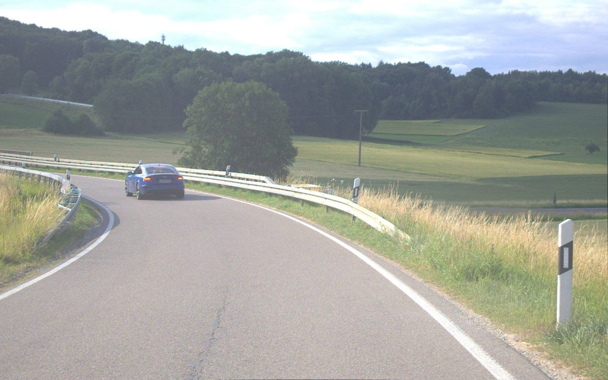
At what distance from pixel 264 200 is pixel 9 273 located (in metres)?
23.0

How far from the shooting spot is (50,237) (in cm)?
2052

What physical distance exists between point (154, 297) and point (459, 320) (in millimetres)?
3975

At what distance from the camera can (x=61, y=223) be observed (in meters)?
22.4

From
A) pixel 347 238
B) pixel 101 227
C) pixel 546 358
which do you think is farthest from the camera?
pixel 101 227

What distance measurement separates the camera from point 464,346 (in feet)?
30.1

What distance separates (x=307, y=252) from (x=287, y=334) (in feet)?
30.2

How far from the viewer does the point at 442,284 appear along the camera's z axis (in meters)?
13.9

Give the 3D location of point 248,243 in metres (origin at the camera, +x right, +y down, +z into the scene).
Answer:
(-1.06, 1.12, 21.33)

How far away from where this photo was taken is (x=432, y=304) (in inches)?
474

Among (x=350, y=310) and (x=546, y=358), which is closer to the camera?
(x=546, y=358)

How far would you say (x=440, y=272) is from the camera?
15.0 metres

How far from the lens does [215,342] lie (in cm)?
956

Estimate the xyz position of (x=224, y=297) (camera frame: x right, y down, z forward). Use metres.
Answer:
(-0.93, 1.32, 12.97)

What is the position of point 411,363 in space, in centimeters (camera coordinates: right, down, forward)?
(86, 138, 851)

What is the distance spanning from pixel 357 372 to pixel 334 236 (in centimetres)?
1486

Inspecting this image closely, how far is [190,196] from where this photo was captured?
42.0 metres

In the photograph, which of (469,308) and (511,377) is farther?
(469,308)

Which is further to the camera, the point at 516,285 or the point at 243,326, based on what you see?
the point at 516,285

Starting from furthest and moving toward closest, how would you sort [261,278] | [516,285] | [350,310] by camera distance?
[261,278]
[516,285]
[350,310]

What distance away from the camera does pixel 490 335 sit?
983 cm

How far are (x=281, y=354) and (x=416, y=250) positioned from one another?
8.92 meters

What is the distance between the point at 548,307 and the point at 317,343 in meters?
2.49
